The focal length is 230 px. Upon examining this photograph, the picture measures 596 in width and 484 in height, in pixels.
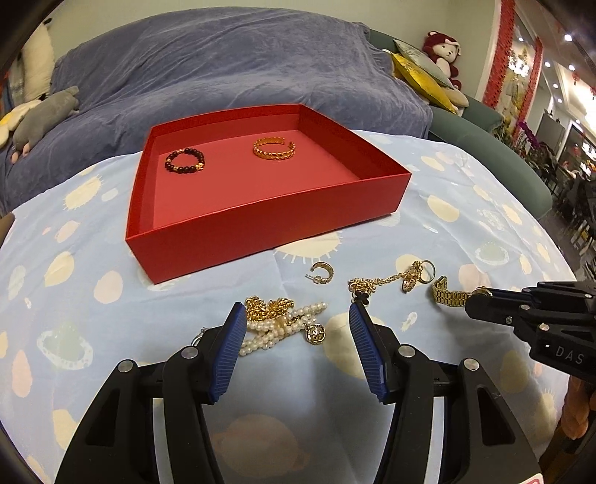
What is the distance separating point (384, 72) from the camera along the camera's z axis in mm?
1030

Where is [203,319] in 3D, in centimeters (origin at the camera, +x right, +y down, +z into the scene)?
(-6.3, 4.5, 13.8)

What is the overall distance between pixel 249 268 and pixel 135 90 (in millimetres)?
1142

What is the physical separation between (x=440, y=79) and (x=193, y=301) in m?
1.893

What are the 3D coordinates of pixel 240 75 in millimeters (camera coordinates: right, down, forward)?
(-256, -754, 765)

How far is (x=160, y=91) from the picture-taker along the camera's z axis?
63.3 centimetres

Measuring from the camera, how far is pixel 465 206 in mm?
283

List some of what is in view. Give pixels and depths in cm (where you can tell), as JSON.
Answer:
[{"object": "gold hoop earring", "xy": [322, 272]}, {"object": "clover chain", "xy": [387, 281]}, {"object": "gold bangle", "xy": [274, 148]}, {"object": "red tray", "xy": [268, 220], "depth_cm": 15.8}, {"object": "dark bead bracelet", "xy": [184, 161]}, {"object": "blue-covered sofa", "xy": [224, 67], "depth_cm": 77.4}]

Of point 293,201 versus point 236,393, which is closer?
point 236,393

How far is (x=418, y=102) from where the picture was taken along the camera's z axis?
94.2 centimetres

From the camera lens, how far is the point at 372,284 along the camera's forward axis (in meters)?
0.173

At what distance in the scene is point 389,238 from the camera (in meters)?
0.210

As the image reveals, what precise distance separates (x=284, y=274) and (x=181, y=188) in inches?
6.27

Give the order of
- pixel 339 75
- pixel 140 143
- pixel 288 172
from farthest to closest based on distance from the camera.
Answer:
pixel 339 75, pixel 140 143, pixel 288 172

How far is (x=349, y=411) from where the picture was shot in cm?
10.8

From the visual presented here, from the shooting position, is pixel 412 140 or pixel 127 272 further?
pixel 412 140

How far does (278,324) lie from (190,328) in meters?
0.058

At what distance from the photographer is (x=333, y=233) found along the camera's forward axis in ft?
0.667
